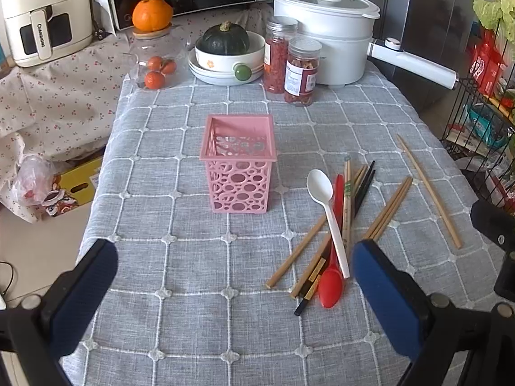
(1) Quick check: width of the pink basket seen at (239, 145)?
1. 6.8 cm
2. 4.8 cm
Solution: 1
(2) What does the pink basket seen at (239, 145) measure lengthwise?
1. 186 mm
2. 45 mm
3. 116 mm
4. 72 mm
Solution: 3
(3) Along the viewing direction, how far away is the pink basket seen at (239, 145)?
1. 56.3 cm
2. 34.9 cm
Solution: 2
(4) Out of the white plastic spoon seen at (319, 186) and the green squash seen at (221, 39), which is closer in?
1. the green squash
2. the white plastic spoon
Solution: 2
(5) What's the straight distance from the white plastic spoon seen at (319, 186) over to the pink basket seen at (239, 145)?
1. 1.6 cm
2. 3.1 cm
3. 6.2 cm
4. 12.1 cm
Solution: 4
